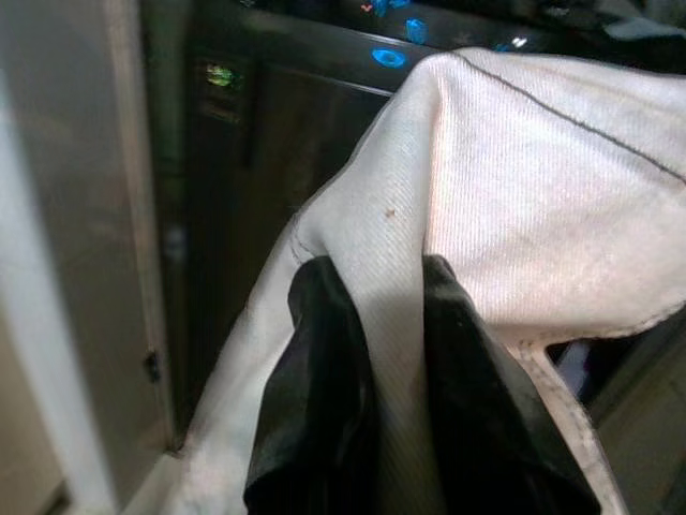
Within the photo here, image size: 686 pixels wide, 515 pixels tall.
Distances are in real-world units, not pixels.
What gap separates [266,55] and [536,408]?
1.408ft

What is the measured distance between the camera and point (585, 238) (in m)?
0.098

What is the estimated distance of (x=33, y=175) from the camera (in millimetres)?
454

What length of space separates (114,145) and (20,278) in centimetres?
18.0

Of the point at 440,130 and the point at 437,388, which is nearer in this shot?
the point at 437,388

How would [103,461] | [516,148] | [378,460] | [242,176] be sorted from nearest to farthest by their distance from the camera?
1. [378,460]
2. [516,148]
3. [242,176]
4. [103,461]

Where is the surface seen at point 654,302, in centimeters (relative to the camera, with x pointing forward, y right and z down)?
(10.3, 7.4, 1.2)

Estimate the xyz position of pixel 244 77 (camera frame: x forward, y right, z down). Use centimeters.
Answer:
(43.3, -9.7, -17.2)

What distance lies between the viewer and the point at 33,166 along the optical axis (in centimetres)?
45.1

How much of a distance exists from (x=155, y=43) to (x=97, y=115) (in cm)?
11.2

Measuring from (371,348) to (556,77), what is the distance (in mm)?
76

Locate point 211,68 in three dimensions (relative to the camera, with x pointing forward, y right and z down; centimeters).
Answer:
(43.6, -13.1, -18.3)

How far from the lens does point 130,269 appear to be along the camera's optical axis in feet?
2.011

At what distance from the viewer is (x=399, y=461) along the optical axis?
6.1 cm

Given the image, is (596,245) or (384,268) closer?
(384,268)

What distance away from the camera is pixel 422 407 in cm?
6.4

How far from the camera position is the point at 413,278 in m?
0.071

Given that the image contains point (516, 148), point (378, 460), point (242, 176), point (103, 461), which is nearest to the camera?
point (378, 460)

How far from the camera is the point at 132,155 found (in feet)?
1.678

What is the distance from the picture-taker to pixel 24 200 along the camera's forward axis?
17.80 inches

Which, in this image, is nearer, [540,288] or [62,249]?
[540,288]

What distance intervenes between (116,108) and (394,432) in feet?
1.794

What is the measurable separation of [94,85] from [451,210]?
500 millimetres
